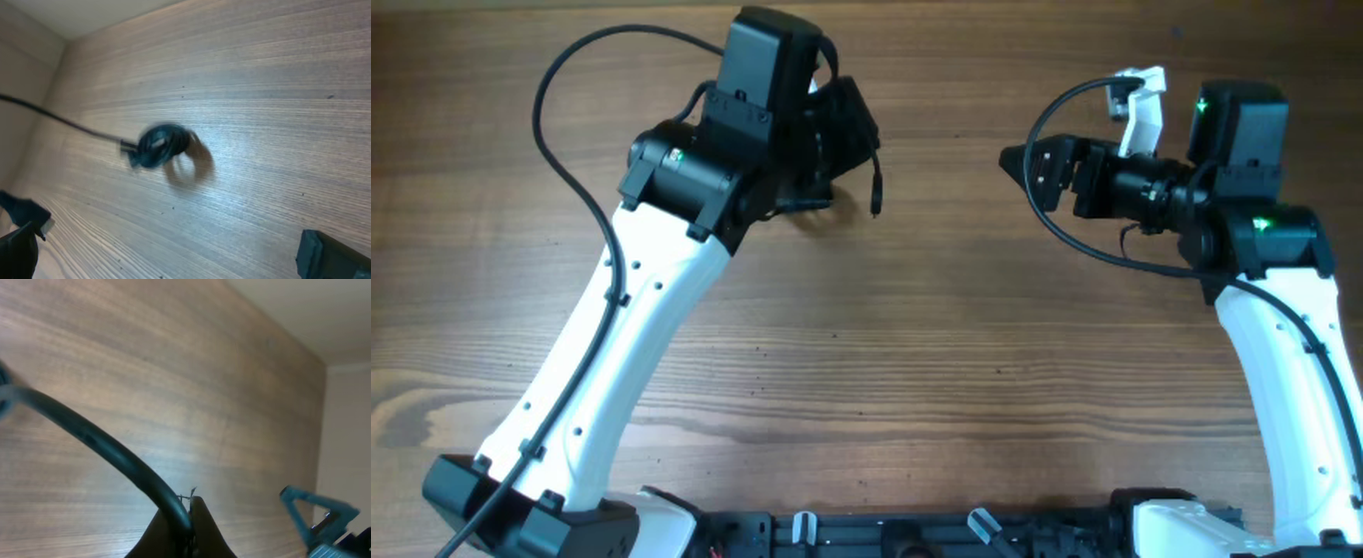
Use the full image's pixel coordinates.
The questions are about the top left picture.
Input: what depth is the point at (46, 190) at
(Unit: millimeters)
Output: 706 millimeters
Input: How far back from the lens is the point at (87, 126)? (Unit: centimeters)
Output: 68.1 centimeters
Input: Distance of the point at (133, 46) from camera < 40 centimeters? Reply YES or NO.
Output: NO
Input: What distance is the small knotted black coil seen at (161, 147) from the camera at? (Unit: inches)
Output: 16.2 inches
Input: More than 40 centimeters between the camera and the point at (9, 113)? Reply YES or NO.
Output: YES
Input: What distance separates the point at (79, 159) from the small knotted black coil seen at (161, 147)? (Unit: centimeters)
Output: 33.0 centimeters
